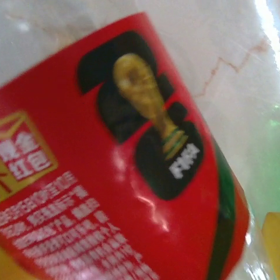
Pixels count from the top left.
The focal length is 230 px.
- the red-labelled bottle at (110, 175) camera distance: 5 centimeters
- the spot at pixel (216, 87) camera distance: 10 centimeters
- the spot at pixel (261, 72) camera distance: 10 centimeters
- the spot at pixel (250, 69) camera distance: 10 centimeters
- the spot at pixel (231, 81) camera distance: 10 centimeters
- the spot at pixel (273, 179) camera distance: 12 centimeters
